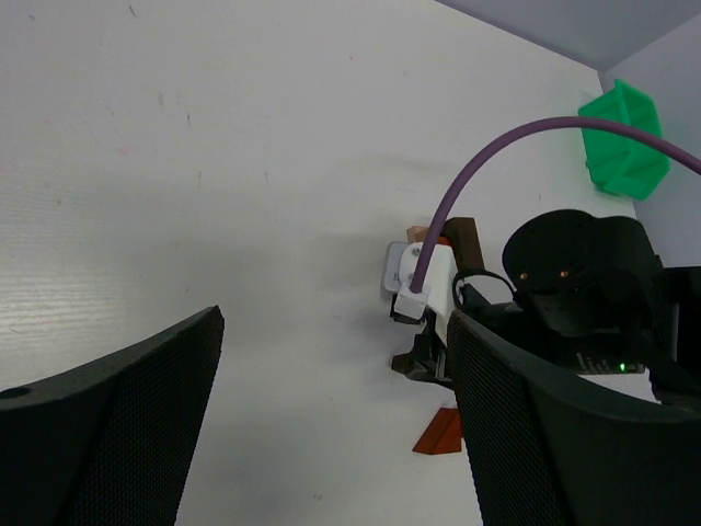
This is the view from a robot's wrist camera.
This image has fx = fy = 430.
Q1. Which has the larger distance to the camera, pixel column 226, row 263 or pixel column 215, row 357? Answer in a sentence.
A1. Of the two, pixel column 226, row 263 and pixel column 215, row 357, the farther is pixel column 226, row 263.

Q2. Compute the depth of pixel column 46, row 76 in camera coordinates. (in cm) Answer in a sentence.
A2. In camera coordinates, pixel column 46, row 76 has a depth of 34.1 cm.

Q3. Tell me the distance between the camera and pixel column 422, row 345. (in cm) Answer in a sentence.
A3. The z-distance from the camera to pixel column 422, row 345 is 32.0 cm.

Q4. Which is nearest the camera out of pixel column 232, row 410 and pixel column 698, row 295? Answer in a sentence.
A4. Between pixel column 698, row 295 and pixel column 232, row 410, the nearer to the camera turns out to be pixel column 698, row 295.

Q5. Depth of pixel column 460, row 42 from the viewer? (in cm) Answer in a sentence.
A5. Pixel column 460, row 42 lies at roughly 63.7 cm from the camera.

